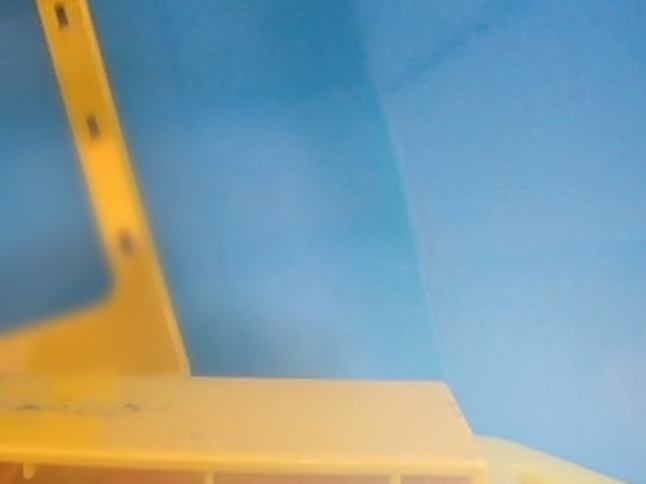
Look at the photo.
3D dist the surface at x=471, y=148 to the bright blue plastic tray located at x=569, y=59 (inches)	1.4
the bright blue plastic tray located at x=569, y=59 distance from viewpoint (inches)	4.9
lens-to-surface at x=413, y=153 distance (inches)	7.3
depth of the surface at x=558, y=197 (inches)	5.3
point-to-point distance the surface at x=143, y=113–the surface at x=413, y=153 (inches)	2.2
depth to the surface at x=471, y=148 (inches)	6.2
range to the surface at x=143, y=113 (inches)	7.4
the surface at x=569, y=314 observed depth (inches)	5.6
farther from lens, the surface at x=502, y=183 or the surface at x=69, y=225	surface at x=69, y=225
